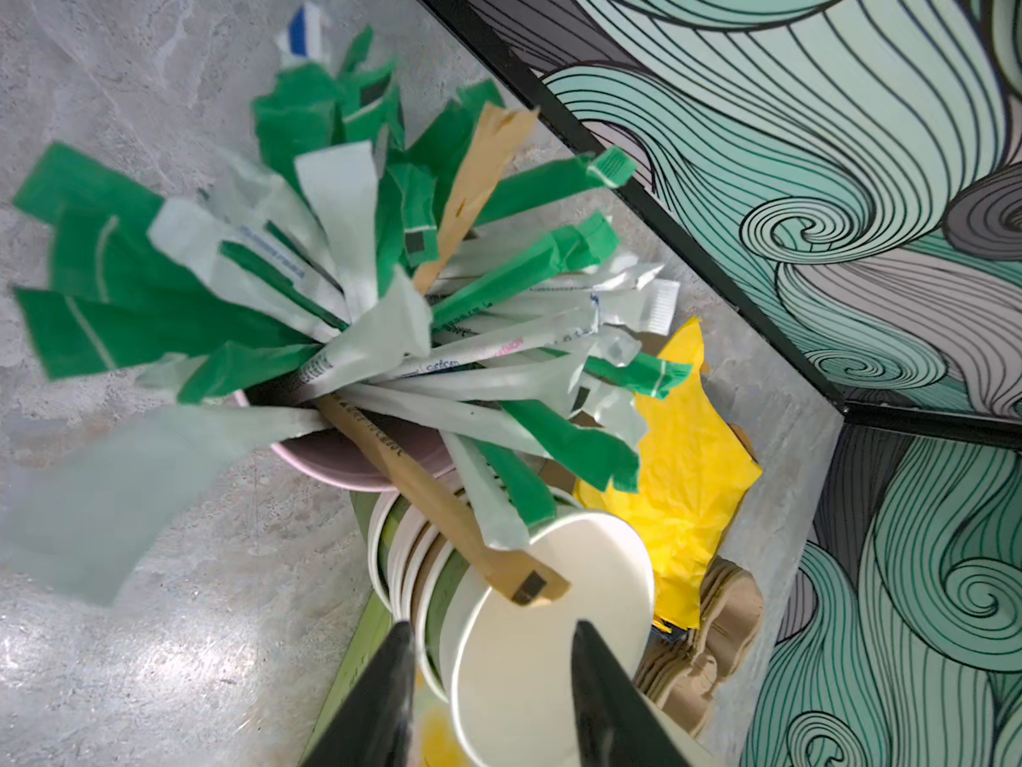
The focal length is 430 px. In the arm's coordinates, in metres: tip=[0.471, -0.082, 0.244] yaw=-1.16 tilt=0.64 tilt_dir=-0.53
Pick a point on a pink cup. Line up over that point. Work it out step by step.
Pink cup: pixel (343, 470)
Going straight down, the gripper lands at: (319, 436)
Offset right in the image ~ -0.015 m, after correcting for the viewing angle (in raw pixels, the point is right of the landing spot)
Offset up in the image ~ 0.016 m, after correcting for the viewing angle (in raw pixels, the point is below the landing spot)
Image right, in the arm's axes = (cos(yaw), sin(yaw)) = (cos(-1.16), sin(-1.16)) = (0.399, -0.917)
Image up, in the arm's axes = (-sin(yaw), cos(yaw)) = (0.917, 0.399)
Move = offset right * image right + offset up * image up = -0.015 * (0.399, -0.917) + 0.016 * (0.917, 0.399) = (0.009, 0.020) m
Goal = tip + move = (0.471, -0.082) + (0.009, 0.020) = (0.480, -0.062) m
Length of the move = sqrt(0.009**2 + 0.020**2) = 0.022 m
Lined up to begin with (within 0.02 m)? 0.022 >= 0.02, so no
